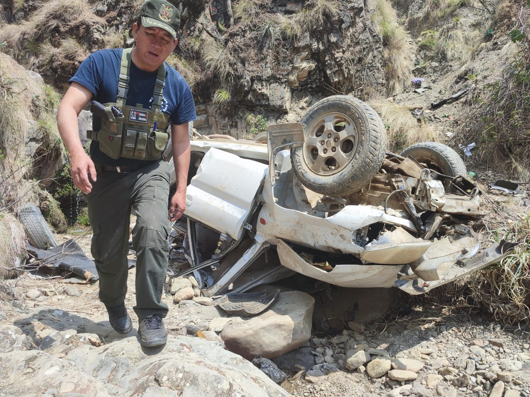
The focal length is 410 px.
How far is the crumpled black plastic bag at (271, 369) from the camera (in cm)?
342.8
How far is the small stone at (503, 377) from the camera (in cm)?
302.9
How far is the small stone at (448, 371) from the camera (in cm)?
321.9
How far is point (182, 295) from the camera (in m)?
4.33
